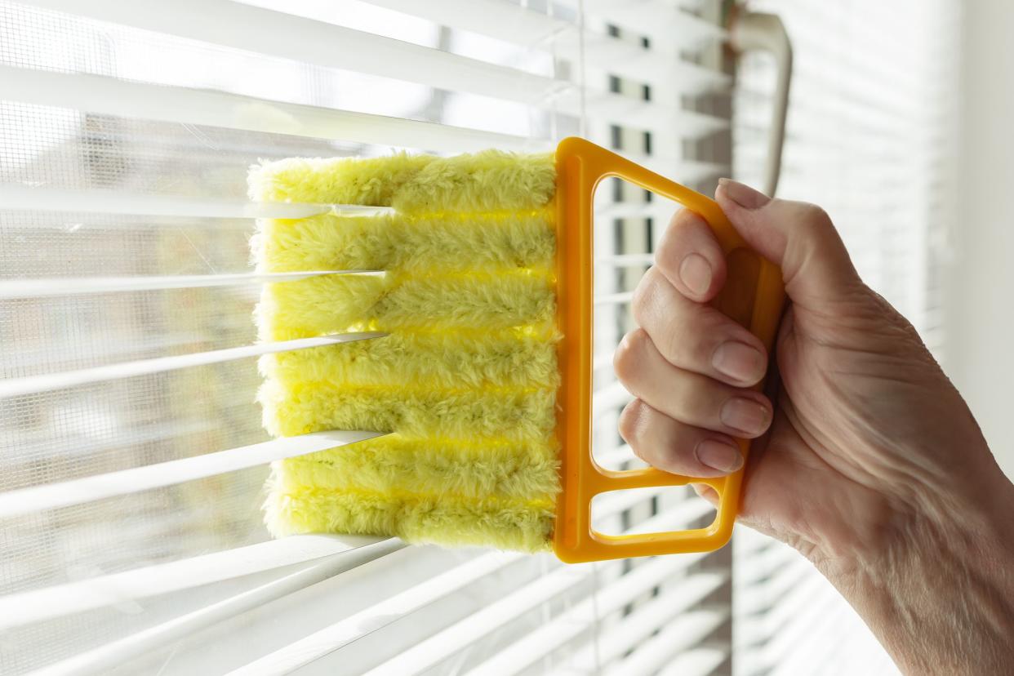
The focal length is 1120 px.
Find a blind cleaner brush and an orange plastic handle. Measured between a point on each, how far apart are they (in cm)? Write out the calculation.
Blind cleaner brush: pixel (461, 349), depth ≈ 41.9 cm
Orange plastic handle: pixel (574, 359), depth ≈ 42.0 cm
Difference across the image ≈ 4.2 cm
Depth difference = 42.0 − 41.9 = 0.1 cm
Straight-line distance = √(difference across the image² + depth difference²) = √(4.2² + 0.1²) = 4.2 cm
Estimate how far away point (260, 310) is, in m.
0.422
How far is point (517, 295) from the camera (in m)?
0.413
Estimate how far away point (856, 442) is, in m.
0.511
